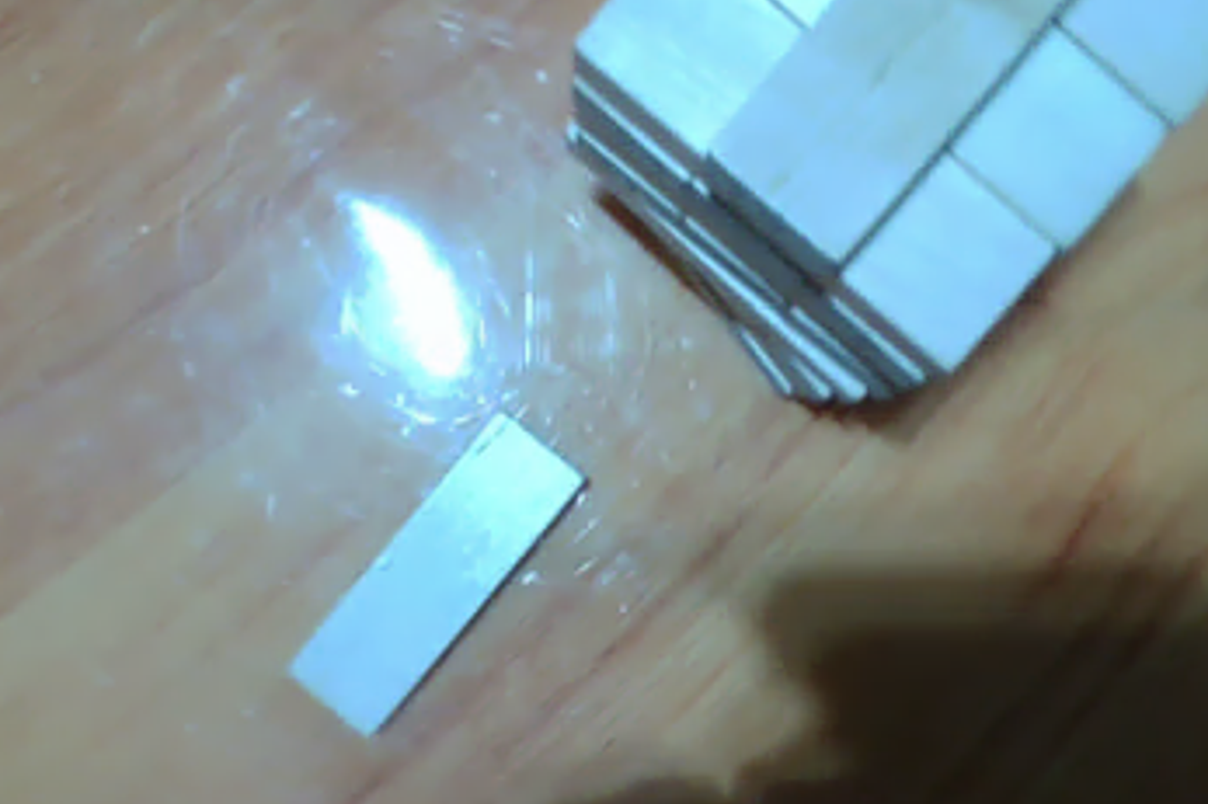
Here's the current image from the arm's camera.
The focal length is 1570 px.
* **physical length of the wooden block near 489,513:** 3.0 in.
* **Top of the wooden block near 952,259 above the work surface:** 4.6 in.
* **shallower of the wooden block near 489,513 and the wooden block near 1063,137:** The wooden block near 1063,137.
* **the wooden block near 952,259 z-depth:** 9.3 in.
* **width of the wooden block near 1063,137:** 0.9 in.
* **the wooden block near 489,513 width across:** 1.0 in.
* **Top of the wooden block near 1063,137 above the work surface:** 4.7 in.
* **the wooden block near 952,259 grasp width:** 0.9 in.
